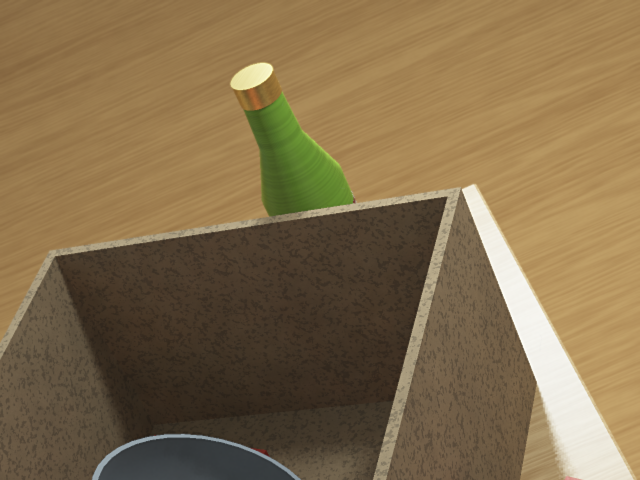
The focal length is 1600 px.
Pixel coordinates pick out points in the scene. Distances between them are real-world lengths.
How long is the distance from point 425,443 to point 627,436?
1491 millimetres

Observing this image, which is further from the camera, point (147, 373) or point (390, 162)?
point (390, 162)

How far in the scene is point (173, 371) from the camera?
1.144 metres

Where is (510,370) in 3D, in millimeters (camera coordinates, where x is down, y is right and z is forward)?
(84, 122, 1027)

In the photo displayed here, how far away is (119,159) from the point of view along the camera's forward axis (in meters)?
3.471

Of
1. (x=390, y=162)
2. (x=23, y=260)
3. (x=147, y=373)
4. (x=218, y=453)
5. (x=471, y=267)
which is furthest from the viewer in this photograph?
(x=23, y=260)

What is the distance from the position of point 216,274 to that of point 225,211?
2088mm

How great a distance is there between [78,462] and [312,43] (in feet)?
8.370

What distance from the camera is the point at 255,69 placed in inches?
41.99

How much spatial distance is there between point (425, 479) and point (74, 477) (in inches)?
12.36

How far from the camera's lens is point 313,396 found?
3.699ft

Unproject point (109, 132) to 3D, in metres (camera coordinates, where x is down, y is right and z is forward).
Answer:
(-0.241, -0.471, 3.584)

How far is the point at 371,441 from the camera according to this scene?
3.569ft

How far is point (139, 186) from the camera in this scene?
3350mm

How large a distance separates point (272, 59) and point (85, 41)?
652 mm

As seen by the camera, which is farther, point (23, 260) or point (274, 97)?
point (23, 260)

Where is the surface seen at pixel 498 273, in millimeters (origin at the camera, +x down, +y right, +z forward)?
(25, 132, 1184)

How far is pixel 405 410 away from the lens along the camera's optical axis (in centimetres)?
84.7

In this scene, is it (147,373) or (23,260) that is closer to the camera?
(147,373)

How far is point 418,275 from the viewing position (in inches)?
40.56

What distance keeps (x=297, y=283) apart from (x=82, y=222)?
2312 mm

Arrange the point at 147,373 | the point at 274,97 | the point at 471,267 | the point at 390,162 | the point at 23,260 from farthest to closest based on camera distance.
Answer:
the point at 23,260 → the point at 390,162 → the point at 147,373 → the point at 274,97 → the point at 471,267

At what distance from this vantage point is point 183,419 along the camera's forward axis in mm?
1176
